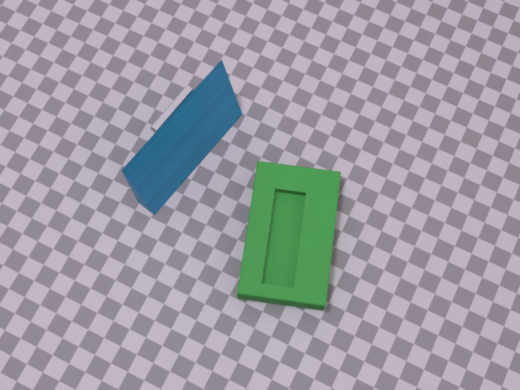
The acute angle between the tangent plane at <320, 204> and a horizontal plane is 0°.
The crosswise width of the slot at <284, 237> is 1.7cm.
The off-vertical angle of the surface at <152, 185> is 13°.
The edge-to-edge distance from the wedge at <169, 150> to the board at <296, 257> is 2.8cm.
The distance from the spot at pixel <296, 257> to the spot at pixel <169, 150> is 8.6cm.
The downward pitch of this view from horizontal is 72°.
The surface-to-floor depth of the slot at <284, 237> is 0.5cm.
